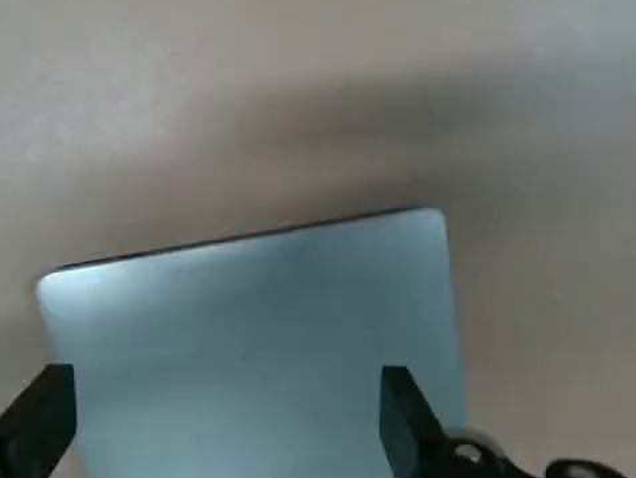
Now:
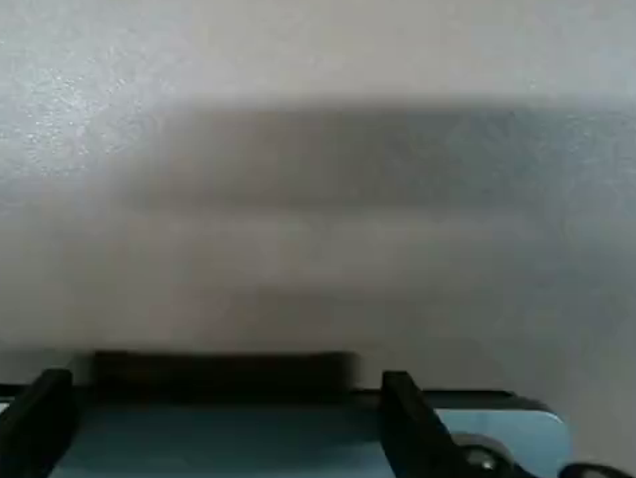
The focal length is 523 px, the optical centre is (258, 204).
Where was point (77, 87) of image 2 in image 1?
[147, 74]
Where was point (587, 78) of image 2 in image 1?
[416, 16]
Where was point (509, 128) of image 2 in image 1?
[381, 50]
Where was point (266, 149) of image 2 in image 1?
[254, 88]
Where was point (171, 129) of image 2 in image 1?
[201, 87]
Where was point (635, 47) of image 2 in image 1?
out of view
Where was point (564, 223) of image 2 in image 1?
[422, 96]
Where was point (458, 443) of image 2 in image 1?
on the gripper
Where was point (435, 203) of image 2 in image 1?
[350, 99]
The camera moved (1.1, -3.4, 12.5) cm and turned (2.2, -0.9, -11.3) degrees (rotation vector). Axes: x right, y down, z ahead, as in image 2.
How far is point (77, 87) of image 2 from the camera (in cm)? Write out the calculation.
Same point in image 1: (147, 74)
Lens distortion: small
Corrected for the turn = (147, 74) rotated by (-2.2, 0.9, 11.3) degrees = (182, 77)
Parallax in x = 182 - 77 = 105 px
Pixels from centre = 182 - 258 = -76 px
Depth = (focal length * move right - pixels from centre * move ahead) / parallax = (523 * 1.1 - (-76) * 12.5) / 105 = (575.3 - (-950)) / 105 = 1525.3 / 105 = 14.5 cm
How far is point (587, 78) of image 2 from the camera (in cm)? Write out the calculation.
Same point in image 1: (416, 16)
Lens distortion: small
Corrected for the turn = (416, 16) rotated by (-2.2, 0.9, 11.3) degrees = (455, 72)
Parallax in x = 455 - 587 = -132 px
Pixels from centre = 455 - 258 = 197 px
Depth = (focal length * move right - pixels from centre * move ahead) / parallax = (523 * 1.1 - 197 * 12.5) / (-132) = (575.3 - 2462.5) / (-132) = -1887.2 / (-132) = 14.3 cm
